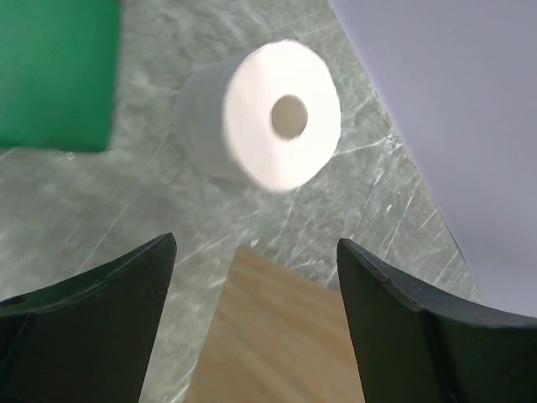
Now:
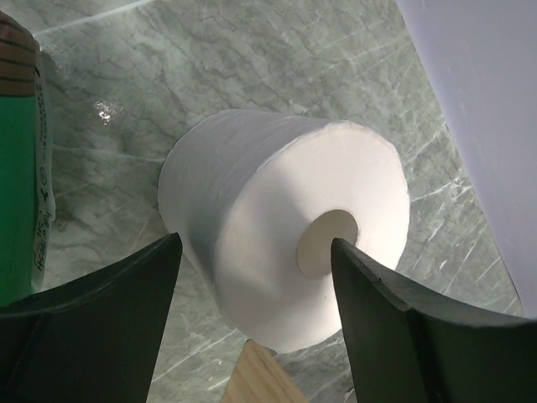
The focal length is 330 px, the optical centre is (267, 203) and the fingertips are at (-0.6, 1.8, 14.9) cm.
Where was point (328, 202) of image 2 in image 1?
[287, 89]
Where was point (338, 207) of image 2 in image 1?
[294, 94]
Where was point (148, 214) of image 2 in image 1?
[167, 130]
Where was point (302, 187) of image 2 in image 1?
[271, 75]
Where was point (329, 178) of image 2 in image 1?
[286, 74]
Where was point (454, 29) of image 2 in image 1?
[368, 18]
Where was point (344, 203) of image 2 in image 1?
[297, 93]
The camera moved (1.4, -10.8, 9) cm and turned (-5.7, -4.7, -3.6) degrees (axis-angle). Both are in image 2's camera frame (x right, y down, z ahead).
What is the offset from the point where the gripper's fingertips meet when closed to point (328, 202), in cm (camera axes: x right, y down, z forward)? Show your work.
Match in image 1: (287, 89)
Lens distortion: small
Corrected for the turn = (287, 89) rotated by (5.7, 4.7, 3.6) degrees = (324, 52)
Disparity in y = 52 − 202 = -150 px
Pixels from centre = 52 − 203 = -151 px
Depth = (focal length × move down − pixels from centre × move ahead) / disparity = (330 × (-10.8) − (-151) × 9) / (-150) = (-3564 − (-1359)) / (-150) = -2205 / (-150) = 14.7 cm
Right of the camera = (x − centre x) × depth / focal length = (328 − 267) × 14.7 / 330 = 2.7 cm
Down from the camera = (y − centre y) × depth / focal length = (202 − 203) × 14.7 / 330 = 0.0 cm
Offset = (right, down, depth) − fingertips = (2.7, 0.0, 14.7) − (-0.6, 1.8, 14.9) = (3.3, -1.8, -0.2) cm
Would closing now pinch that exact spot? maybe
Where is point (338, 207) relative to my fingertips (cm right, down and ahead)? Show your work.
Match in image 1: (294, 94)
Lens distortion: small
Corrected for the turn = (294, 94) rotated by (5.7, 4.7, 3.6) degrees = (331, 58)
Disparity in y = 58 − 207 = -149 px
Pixels from centre = 58 − 203 = -145 px
Depth = (focal length × move down − pixels from centre × move ahead) / disparity = (330 × (-10.8) − (-145) × 9) / (-149) = (-3564 − (-1305)) / (-149) = -2259 / (-149) = 15.2 cm
Right of the camera = (x − centre x) × depth / focal length = (338 − 267) × 15.2 / 330 = 3.3 cm
Down from the camera = (y − centre y) × depth / focal length = (207 − 203) × 15.2 / 330 = 0.2 cm
Offset = (right, down, depth) − fingertips = (3.3, 0.2, 15.2) − (-0.6, 1.8, 14.9) = (3.9, -1.6, 0.3) cm
Would closing now pinch that exact spot? maybe
